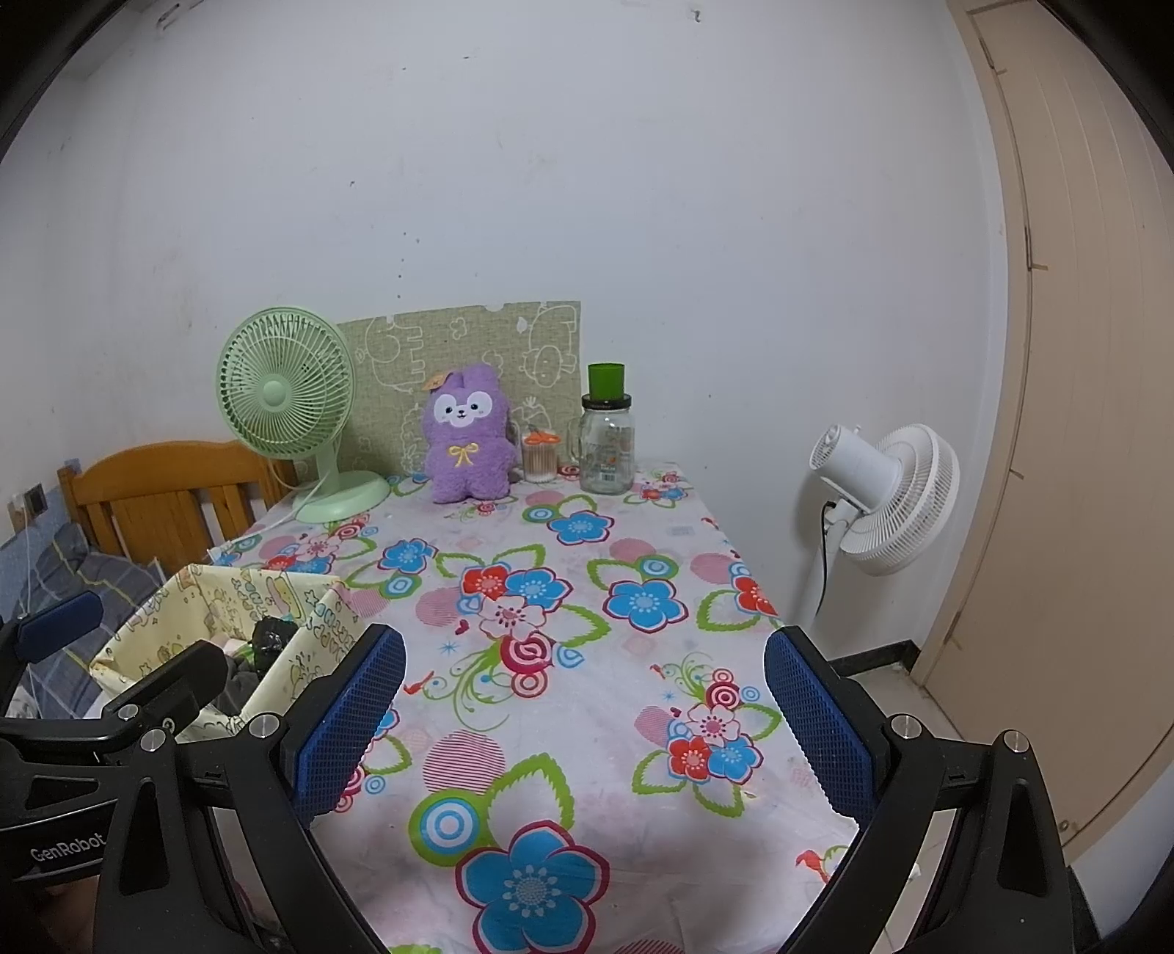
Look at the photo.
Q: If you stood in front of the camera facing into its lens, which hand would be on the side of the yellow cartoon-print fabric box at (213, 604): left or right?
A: right
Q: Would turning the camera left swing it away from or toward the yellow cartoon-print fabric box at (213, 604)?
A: toward
